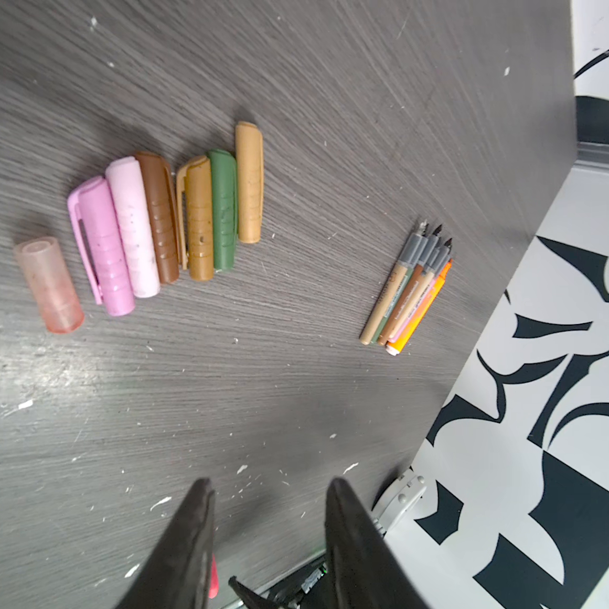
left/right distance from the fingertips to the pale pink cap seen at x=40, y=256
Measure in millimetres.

left by 86

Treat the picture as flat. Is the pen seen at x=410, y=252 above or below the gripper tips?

above

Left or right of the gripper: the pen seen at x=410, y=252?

right

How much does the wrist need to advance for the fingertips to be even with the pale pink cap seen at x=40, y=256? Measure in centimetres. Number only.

7

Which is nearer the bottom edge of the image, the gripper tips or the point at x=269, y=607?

the point at x=269, y=607

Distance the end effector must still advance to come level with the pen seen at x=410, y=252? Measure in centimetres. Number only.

26

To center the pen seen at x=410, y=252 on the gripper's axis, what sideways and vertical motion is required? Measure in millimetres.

right by 140, down by 25

